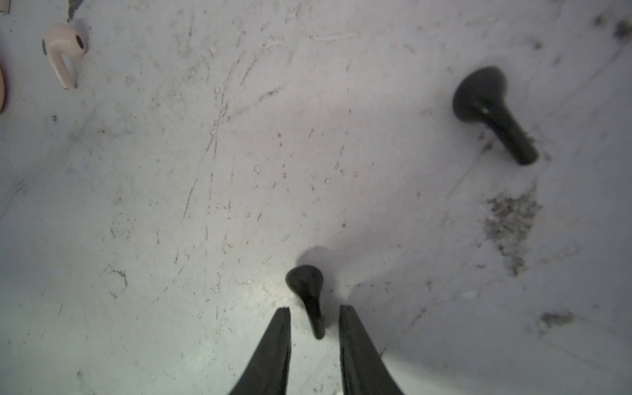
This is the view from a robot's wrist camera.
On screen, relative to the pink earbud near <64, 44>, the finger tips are lower.
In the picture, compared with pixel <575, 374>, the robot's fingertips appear higher.
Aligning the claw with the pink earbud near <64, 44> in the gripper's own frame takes 142 mm left and 102 mm up.
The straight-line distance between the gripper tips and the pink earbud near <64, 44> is 194 mm.
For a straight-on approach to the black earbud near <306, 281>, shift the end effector 3 mm left and 12 mm up.
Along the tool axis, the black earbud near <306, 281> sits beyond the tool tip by 8 mm.
